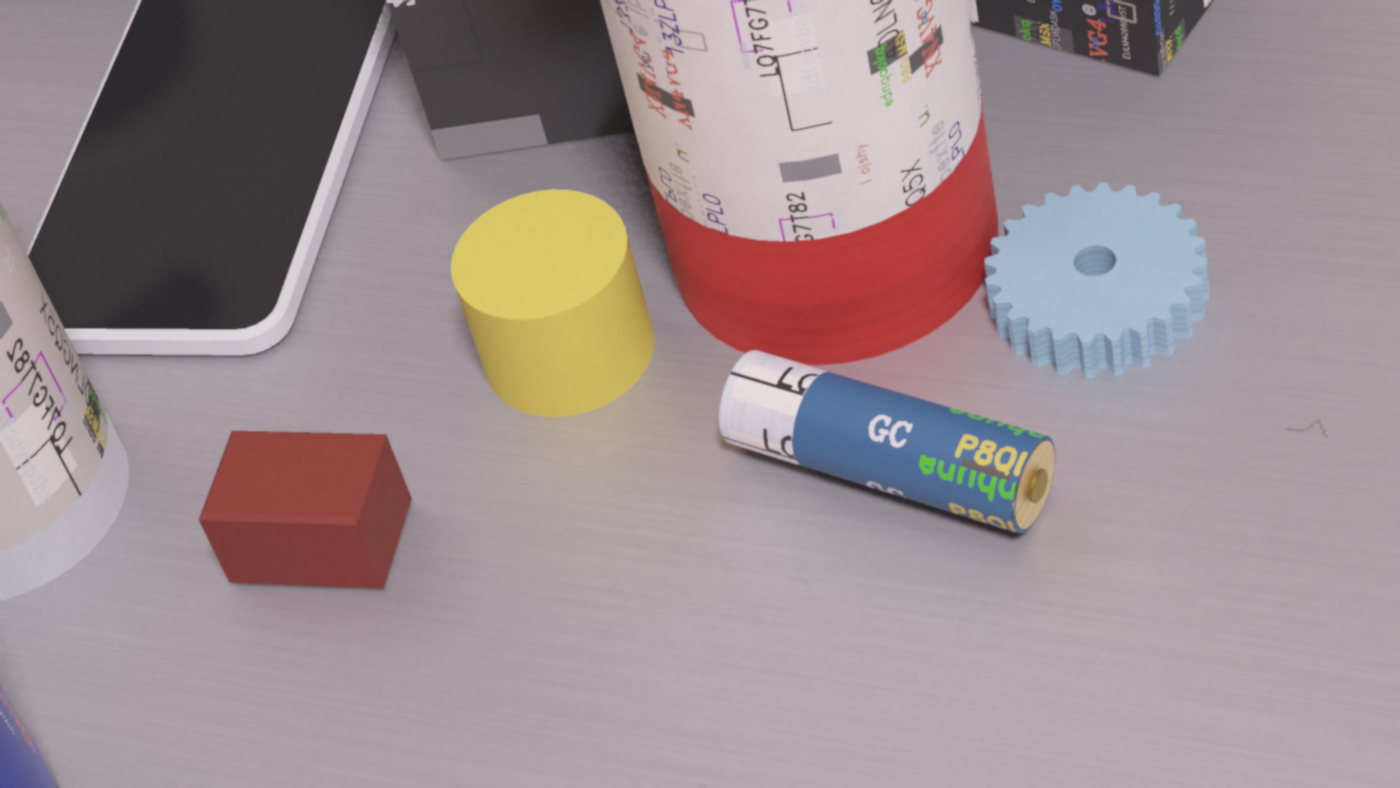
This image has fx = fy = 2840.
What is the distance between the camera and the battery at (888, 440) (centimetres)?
about 58.9 centimeters

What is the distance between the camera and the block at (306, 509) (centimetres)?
about 59.9 centimeters

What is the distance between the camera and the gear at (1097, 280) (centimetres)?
about 61.9 centimeters

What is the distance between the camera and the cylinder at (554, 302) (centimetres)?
about 61.5 centimeters

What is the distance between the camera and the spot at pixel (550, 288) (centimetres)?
about 61.8 centimeters

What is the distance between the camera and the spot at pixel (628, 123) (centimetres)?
about 69.2 centimeters

